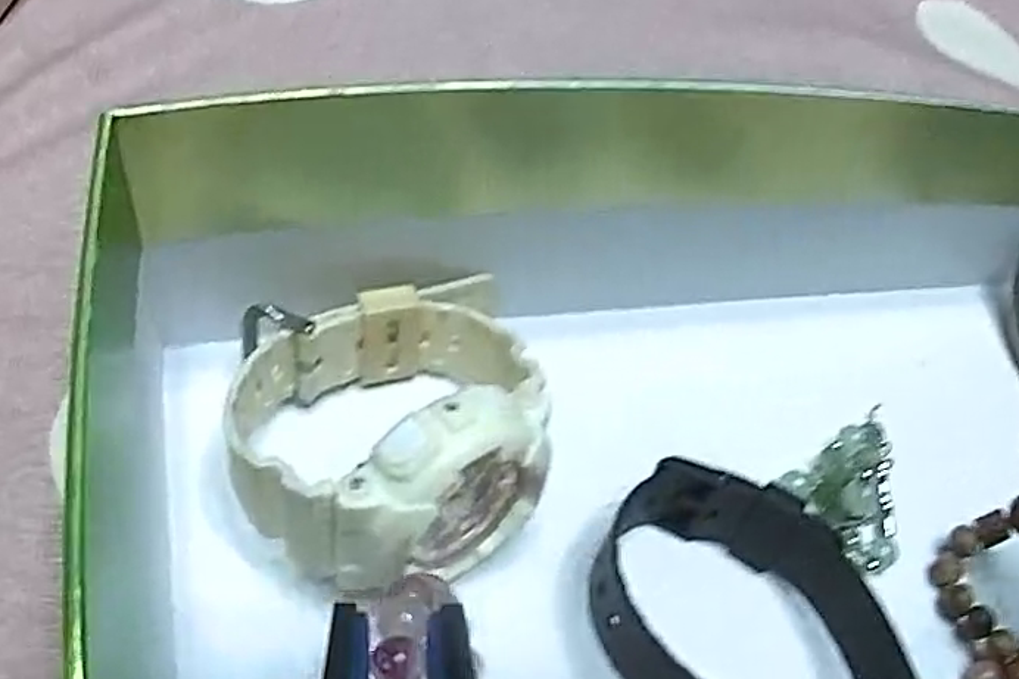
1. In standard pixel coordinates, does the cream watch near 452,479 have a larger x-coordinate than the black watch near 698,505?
no
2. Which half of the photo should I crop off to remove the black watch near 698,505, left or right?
right
